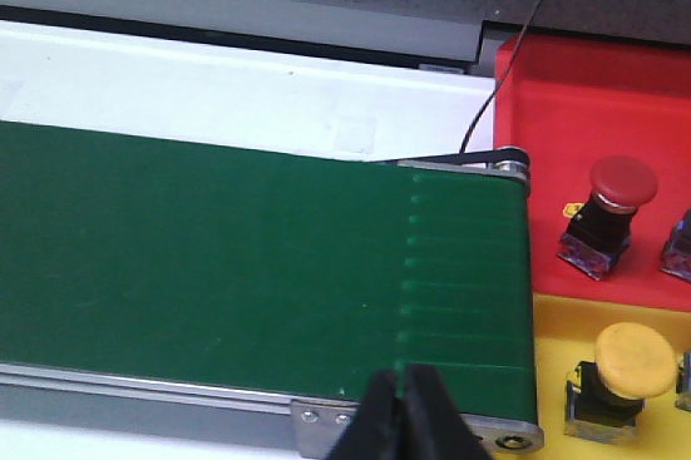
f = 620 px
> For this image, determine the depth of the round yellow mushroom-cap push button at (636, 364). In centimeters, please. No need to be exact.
29
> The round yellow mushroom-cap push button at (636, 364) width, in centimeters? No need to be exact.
4
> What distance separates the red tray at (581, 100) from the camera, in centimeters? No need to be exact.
52
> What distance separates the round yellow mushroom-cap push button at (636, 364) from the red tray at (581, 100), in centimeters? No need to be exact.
29
